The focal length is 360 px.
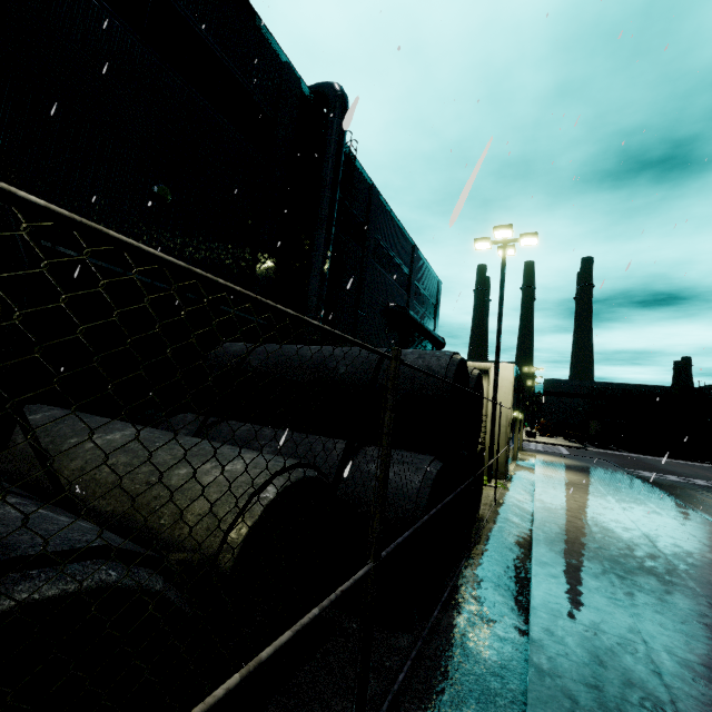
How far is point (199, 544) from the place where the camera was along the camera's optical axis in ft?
4.37

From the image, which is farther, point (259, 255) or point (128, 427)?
point (259, 255)

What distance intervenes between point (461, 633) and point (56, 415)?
249 inches

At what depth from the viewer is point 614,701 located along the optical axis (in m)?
3.35

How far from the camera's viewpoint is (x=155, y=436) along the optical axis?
14.2ft

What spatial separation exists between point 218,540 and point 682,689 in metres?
4.87

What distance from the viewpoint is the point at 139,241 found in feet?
29.8

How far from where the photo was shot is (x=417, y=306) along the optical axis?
29547mm

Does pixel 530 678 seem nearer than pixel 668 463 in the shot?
Yes

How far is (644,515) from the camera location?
1103 centimetres

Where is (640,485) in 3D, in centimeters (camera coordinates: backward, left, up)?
(-1719, -1372, -626)

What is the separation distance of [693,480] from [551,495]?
67.4 ft

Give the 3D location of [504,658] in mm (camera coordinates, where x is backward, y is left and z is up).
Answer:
(-4051, -1690, -3437)

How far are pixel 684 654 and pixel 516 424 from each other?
63.2ft

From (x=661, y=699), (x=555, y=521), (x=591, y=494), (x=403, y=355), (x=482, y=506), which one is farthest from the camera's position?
(x=591, y=494)

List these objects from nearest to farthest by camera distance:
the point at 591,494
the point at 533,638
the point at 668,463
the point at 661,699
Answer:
the point at 661,699, the point at 533,638, the point at 591,494, the point at 668,463

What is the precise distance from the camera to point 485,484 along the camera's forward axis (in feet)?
44.4

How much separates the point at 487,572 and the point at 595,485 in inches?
504

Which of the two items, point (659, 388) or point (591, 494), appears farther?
point (659, 388)

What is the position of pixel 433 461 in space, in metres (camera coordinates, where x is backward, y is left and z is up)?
(-5.24, -1.14, -1.55)

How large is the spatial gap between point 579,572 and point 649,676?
103 inches

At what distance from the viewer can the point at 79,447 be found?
4207 millimetres

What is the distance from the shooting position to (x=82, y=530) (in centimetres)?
169
